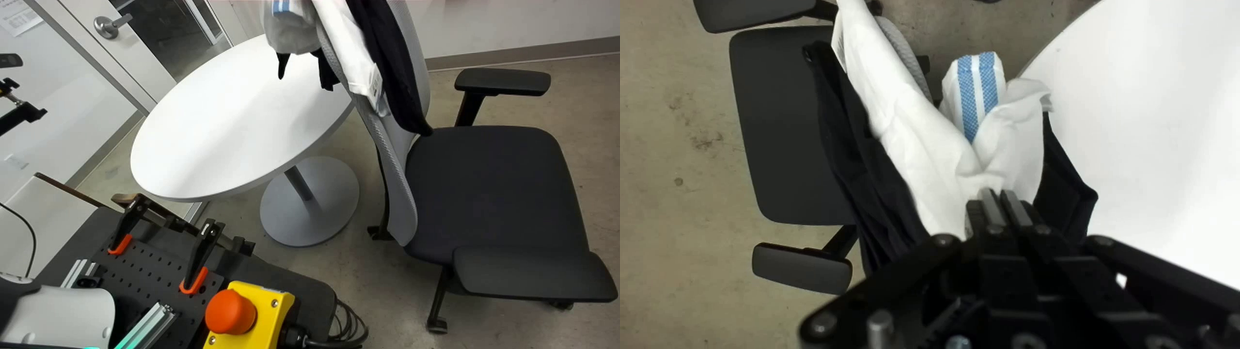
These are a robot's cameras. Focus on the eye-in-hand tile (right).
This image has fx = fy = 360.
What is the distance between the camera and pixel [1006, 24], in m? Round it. It's 1.2 metres away.
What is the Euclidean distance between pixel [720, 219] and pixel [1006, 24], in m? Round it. approx 1.3 metres
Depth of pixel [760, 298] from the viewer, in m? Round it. I'd say 1.6 metres.
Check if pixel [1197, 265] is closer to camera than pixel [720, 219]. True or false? true
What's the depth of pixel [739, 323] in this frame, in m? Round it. 1.6 metres from the camera.
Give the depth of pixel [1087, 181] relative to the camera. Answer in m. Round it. That's 0.6 metres.
